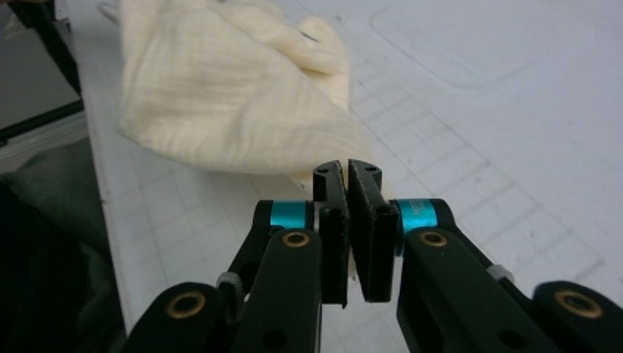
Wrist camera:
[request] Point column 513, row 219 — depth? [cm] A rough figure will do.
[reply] 19 centimetres.
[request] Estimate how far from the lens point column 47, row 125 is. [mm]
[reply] 1227 millimetres.
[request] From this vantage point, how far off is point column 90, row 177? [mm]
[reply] 332 millimetres.
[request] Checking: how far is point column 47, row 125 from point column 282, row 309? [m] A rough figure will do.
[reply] 1.57 metres.
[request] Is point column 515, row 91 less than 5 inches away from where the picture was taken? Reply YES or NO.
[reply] NO.
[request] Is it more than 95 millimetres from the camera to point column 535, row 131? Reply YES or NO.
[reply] YES.
